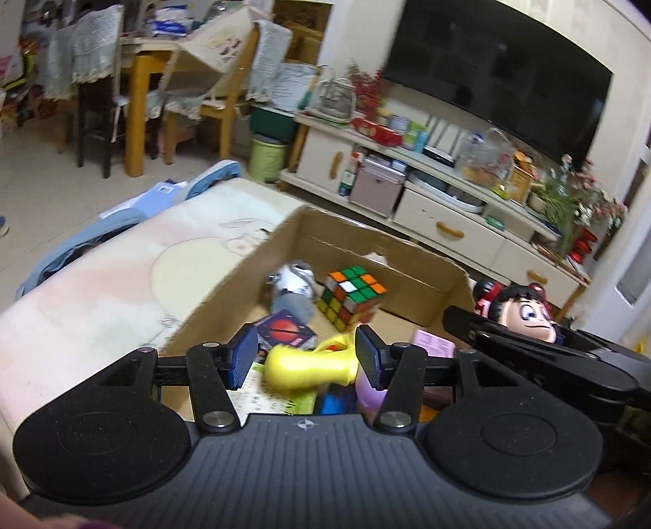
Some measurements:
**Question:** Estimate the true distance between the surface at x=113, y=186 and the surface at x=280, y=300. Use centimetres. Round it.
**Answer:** 131 cm

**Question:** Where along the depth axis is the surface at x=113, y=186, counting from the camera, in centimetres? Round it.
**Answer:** 117 cm

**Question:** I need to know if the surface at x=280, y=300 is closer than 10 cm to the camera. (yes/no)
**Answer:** No

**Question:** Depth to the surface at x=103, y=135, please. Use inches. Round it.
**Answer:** 43 in

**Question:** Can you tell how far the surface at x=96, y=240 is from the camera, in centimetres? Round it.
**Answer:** 33 cm

